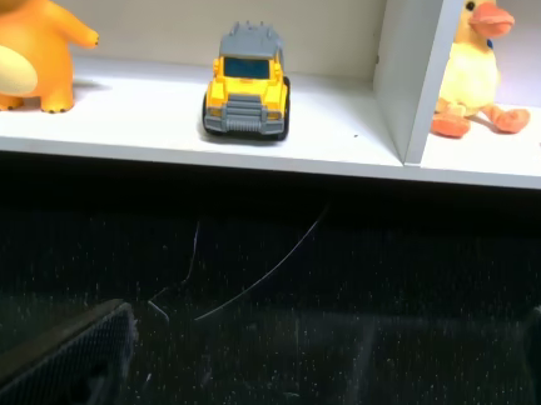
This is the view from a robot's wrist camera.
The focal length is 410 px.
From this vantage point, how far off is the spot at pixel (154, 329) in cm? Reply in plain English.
The spot at pixel (154, 329) has a depth from the camera of 28.1 cm.
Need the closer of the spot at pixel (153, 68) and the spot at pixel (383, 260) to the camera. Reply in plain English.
Checking the spot at pixel (153, 68) against the spot at pixel (383, 260), the one with less depth is the spot at pixel (383, 260).
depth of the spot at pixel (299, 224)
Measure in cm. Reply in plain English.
The estimated depth of the spot at pixel (299, 224) from the camera is 38.7 cm.
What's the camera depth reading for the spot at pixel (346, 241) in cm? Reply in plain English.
The spot at pixel (346, 241) appears at a camera distance of 36.8 cm.
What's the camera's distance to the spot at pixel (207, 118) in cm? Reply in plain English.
From the viewpoint of this photo, the spot at pixel (207, 118) is 29.6 cm away.
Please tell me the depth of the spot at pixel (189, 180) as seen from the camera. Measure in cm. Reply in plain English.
Relative to the camera, the spot at pixel (189, 180) sits at a depth of 44.3 cm.
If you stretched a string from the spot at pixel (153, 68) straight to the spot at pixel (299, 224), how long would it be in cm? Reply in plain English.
The straight-line distance between the spot at pixel (153, 68) and the spot at pixel (299, 224) is 23.0 cm.
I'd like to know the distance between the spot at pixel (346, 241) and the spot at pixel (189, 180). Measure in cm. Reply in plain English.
The spot at pixel (346, 241) and the spot at pixel (189, 180) are 18.2 cm apart.
